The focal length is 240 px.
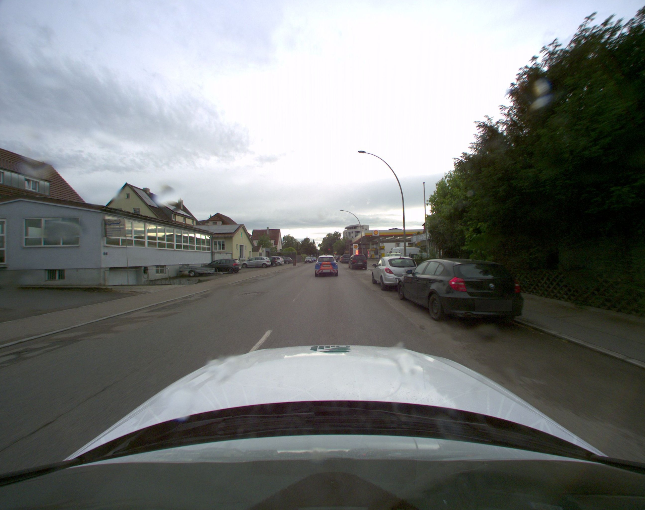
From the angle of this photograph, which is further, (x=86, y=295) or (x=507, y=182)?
(x=86, y=295)

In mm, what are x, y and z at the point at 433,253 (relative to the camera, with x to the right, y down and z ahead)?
(8560, -1, 19454)

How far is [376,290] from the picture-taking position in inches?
395

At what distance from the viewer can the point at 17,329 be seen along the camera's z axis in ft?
18.6

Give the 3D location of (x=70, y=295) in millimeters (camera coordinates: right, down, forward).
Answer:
(-10536, 1706, 9918)

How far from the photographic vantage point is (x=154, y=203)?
37.3m

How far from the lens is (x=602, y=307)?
18.2 feet

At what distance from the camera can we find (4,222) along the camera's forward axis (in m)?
16.8

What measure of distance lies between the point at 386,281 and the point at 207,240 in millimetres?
24722

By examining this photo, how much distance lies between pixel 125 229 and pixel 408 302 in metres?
16.5

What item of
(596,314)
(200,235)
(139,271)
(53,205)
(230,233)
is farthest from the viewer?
(230,233)

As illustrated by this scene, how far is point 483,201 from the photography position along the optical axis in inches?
280

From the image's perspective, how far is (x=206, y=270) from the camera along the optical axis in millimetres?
21544

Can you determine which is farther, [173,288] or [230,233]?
[230,233]

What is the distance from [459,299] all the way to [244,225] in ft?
120

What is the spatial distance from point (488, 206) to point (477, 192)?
541mm

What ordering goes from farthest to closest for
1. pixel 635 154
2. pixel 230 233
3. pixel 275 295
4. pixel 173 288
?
1. pixel 230 233
2. pixel 173 288
3. pixel 275 295
4. pixel 635 154

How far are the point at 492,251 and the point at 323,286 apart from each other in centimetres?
698

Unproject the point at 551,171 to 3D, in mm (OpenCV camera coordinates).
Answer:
(4816, -1743, 5183)

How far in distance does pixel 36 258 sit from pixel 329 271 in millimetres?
17710

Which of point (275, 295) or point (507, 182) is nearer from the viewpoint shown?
point (507, 182)

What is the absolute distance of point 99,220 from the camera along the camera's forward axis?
14.5 metres

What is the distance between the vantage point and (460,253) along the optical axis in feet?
41.7
